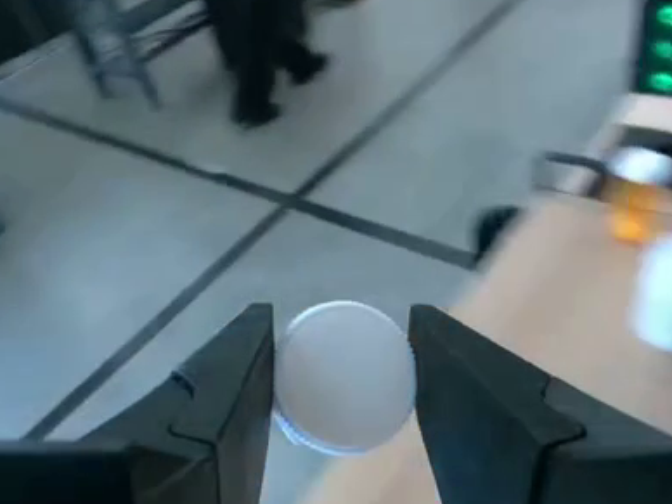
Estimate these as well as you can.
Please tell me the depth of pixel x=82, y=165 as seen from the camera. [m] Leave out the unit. 2.84
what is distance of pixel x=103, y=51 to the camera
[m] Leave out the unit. 3.26
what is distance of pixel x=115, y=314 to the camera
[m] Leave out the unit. 1.93
